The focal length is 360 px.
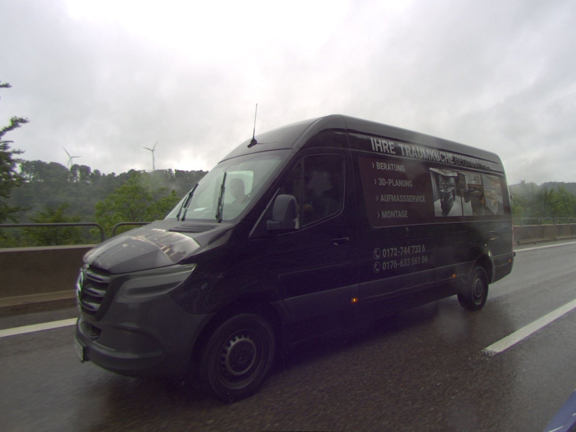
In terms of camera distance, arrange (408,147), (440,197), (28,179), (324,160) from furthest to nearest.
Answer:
(28,179)
(440,197)
(408,147)
(324,160)

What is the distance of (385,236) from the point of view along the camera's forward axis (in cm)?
387

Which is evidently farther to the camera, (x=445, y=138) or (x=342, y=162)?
(x=445, y=138)

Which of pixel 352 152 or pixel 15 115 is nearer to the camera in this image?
pixel 352 152

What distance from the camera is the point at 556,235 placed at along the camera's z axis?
64.3ft

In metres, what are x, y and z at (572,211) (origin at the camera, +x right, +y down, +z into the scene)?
(32.28, -0.49, 39.33)

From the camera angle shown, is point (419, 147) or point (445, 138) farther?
point (445, 138)

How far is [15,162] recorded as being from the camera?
54.5ft

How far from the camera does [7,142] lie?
14238mm

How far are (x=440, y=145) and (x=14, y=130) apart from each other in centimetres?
1585

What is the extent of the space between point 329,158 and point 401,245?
143 cm

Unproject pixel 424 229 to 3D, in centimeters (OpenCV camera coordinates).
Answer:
(173, 16, 444)

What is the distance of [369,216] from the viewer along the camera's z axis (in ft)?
12.8

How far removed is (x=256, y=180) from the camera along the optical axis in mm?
4749

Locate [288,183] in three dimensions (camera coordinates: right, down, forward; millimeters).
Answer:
(16, -449, 5089)

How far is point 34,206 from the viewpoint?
48.3ft

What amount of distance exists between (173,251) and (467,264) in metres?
4.15

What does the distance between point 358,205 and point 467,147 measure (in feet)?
8.98

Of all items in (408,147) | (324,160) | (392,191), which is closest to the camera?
(324,160)

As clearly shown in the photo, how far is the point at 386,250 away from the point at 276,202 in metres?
1.56

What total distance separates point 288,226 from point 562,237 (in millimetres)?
22852

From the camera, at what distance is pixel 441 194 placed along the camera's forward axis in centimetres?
484

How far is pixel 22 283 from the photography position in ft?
19.1
